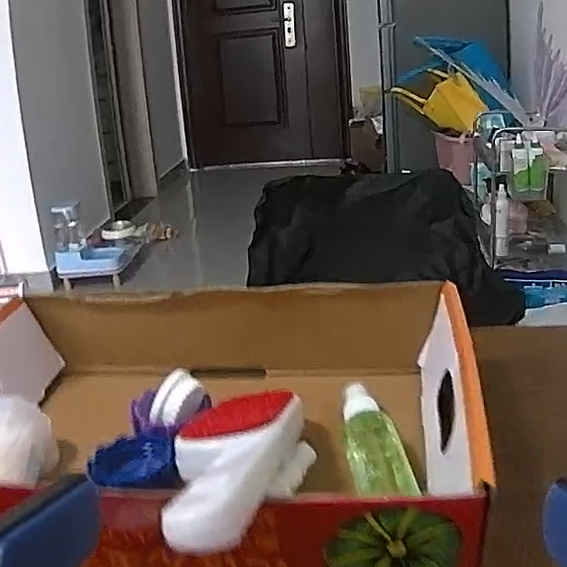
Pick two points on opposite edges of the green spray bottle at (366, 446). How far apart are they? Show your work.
Actual size ≈ 3.3 cm
Edges: (345, 455), (399, 434)
Size in the image = √((399 − 345)² + (455 − 434)²) = 58 px
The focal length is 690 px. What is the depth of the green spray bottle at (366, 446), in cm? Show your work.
Depth = focal length × actual size ÷ size in the image = 690 × 3.3 ÷ 58 = 39.3 cm
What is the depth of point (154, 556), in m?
0.29
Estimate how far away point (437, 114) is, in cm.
251.5
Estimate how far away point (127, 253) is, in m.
2.93
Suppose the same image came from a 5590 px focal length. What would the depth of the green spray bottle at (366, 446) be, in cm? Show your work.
Depth = focal length × actual size ÷ size in the image = 5590 × 3.3 ÷ 58 = 318.1 cm
